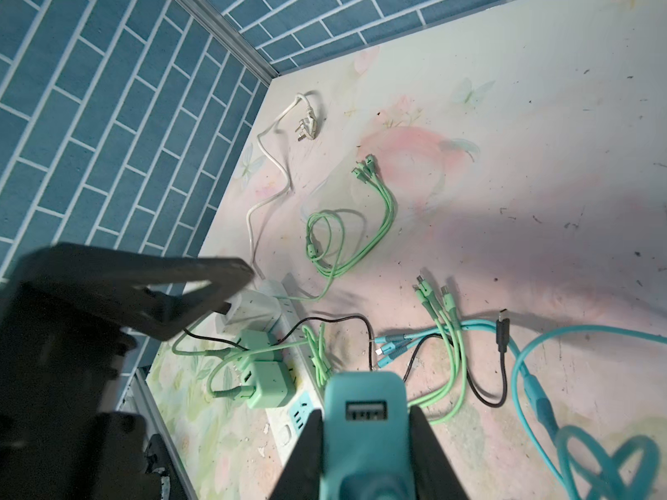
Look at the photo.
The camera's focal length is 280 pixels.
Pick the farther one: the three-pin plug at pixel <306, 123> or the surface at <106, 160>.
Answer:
surface at <106, 160>
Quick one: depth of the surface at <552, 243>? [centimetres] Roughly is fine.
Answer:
22
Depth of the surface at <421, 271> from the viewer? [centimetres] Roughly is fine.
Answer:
29
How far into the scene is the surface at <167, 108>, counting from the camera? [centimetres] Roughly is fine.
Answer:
64
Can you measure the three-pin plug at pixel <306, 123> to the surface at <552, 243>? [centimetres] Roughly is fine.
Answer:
41
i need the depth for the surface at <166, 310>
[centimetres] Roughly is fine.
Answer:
16
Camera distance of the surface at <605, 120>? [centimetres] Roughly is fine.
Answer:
22
